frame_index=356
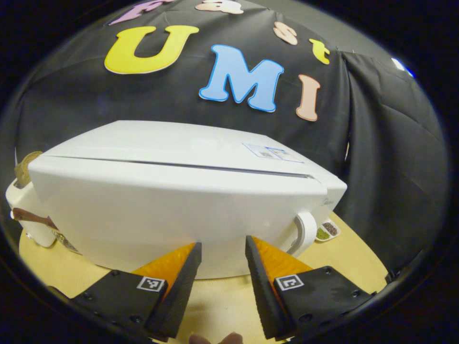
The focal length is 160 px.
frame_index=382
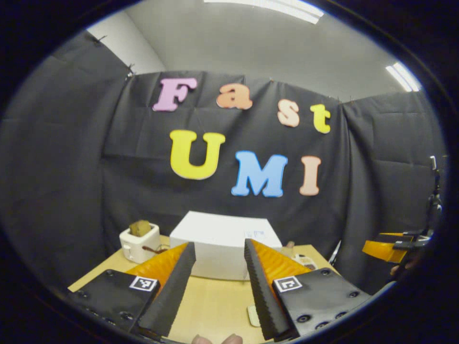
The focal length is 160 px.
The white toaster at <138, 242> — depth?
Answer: 51.5 cm.
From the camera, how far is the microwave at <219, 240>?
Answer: 50.5 cm.
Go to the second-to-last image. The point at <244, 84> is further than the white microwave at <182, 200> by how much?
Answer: 47.1 cm.
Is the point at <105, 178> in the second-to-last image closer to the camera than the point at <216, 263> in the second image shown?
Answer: Yep.
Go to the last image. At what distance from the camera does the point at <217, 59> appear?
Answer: 204.0 cm.
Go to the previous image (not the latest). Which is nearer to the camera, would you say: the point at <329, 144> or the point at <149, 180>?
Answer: The point at <149, 180>.
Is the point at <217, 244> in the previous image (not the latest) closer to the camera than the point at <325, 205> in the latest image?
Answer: Yep.
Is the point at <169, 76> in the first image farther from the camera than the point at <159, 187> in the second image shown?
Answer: Nope.
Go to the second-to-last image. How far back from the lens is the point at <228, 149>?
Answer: 21.0 cm.
